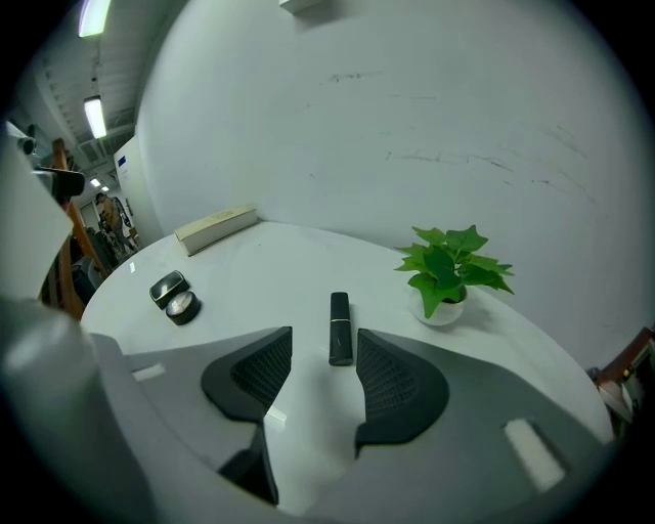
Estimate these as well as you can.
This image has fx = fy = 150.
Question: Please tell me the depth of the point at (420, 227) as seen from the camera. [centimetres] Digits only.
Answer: 26.5

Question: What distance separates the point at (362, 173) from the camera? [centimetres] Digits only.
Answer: 26.6

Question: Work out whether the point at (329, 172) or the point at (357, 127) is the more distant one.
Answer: point at (329, 172)

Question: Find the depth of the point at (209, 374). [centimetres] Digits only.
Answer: 3.9

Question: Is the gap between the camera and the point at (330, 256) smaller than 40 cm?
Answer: Yes

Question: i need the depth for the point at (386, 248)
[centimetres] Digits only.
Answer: 28.7

